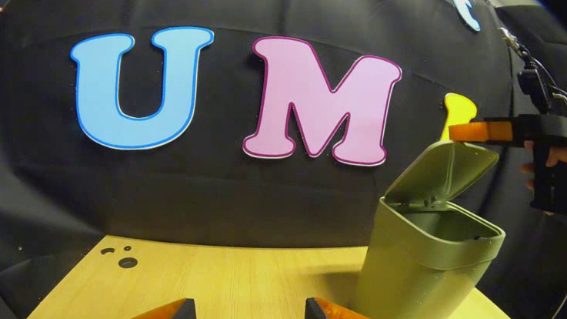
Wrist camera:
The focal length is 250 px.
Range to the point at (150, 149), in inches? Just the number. 19.2
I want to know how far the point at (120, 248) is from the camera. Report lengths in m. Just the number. 0.544
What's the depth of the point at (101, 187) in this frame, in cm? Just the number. 49.2
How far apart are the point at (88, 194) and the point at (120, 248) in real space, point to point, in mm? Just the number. 203
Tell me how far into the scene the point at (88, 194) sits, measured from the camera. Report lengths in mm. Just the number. 488
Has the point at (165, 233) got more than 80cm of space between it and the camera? no
